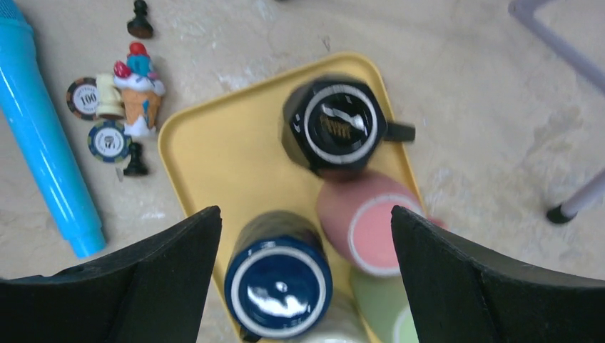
Which direction in the image, down or up, should the dark blue mug at [279, 281] be moved toward the yellow tray at [221, 163]?
Up.
Is the black mug at [335, 129] offset from the gripper's forward axis by more than 0.32 inches? Yes or no?
Yes.
In the camera image, is the yellow tray at [221, 163] up or down from the pink cup at [371, 229]?
Up.
As the image shows it, is the pink cup at [371, 229] left or right of the dark blue mug at [279, 281]?
Right.
So in this shot, is the yellow tray at [221, 163] right or left of the black mug at [335, 129]?
Left.
depth relative to the camera, the black mug at [335, 129] vs the yellow tray at [221, 163]: farther or closer?
Closer.
